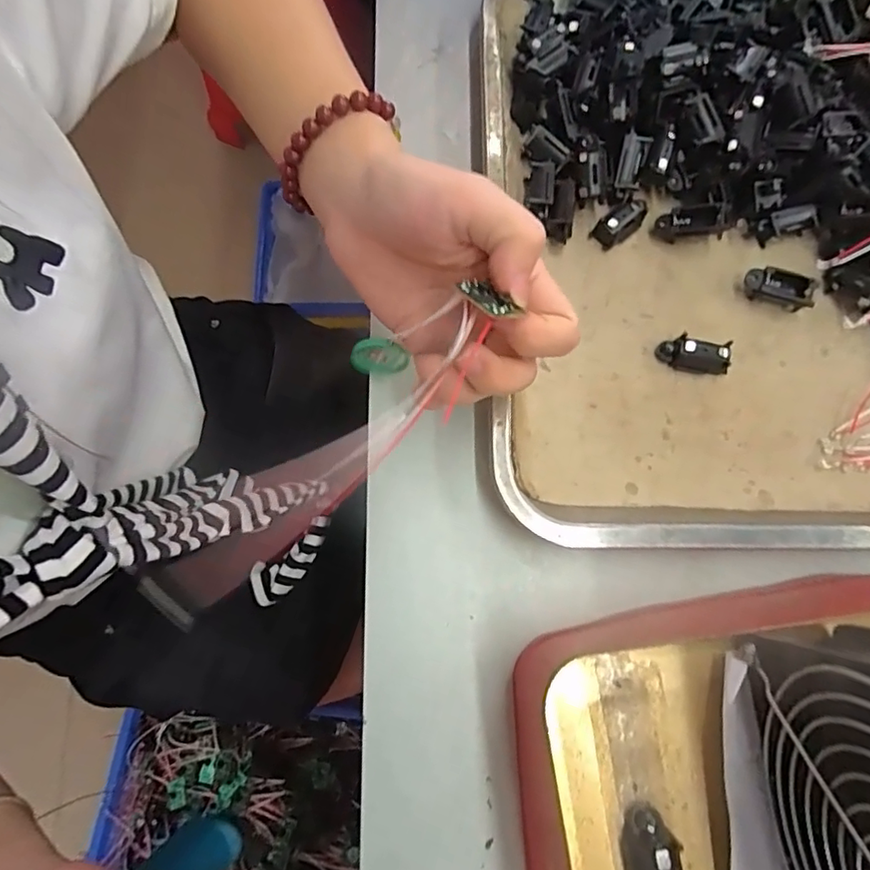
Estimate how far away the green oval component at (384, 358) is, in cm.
27.3
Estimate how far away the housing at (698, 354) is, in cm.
29.0
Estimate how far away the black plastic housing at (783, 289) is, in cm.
29.9
